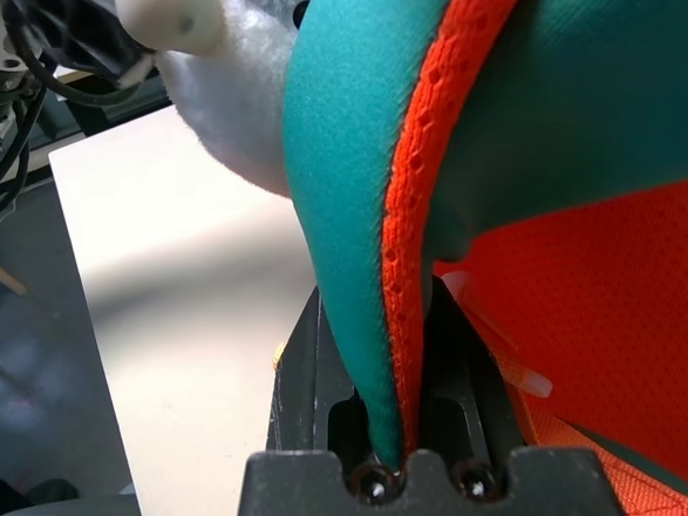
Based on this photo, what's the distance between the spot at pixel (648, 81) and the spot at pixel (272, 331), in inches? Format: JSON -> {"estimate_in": 10.7}
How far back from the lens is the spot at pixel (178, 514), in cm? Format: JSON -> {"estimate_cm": 22.5}
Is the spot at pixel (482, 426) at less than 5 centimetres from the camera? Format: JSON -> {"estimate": false}
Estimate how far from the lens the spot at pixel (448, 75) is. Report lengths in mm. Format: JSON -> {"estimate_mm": 61}
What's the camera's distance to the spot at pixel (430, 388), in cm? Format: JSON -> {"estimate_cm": 8.0}
